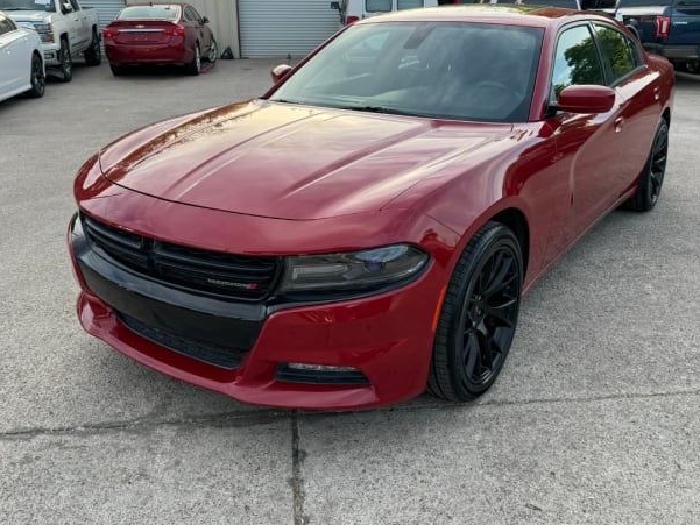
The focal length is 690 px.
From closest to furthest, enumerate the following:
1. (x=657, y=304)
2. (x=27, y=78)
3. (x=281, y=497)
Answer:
(x=281, y=497), (x=657, y=304), (x=27, y=78)

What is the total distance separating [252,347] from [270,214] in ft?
1.47

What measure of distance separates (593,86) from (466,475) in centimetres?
189

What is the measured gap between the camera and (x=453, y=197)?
2.49 metres

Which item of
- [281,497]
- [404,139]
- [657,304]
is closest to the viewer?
[281,497]

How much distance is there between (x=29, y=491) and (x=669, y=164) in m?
6.38

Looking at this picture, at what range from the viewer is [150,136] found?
128 inches

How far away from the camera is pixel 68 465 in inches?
98.6

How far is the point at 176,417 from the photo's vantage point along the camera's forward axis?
277 cm

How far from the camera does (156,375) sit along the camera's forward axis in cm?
305

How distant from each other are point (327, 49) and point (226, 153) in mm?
1538

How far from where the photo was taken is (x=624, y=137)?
166 inches

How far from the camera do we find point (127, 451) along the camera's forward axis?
8.44 feet

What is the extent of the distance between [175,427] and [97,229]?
2.71 feet

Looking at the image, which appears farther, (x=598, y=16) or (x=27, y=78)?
(x=27, y=78)

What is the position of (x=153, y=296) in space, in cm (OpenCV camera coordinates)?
(-69, 12, 247)

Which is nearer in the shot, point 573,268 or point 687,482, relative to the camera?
point 687,482

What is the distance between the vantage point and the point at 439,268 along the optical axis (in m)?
2.39

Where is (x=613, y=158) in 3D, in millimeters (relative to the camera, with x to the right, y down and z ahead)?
(1567, -617, 4076)

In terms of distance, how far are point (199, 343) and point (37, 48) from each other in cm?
1052

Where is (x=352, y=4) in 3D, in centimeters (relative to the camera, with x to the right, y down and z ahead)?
(5, -536, 1413)

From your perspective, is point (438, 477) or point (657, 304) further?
point (657, 304)

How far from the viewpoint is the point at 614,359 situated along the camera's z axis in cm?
319
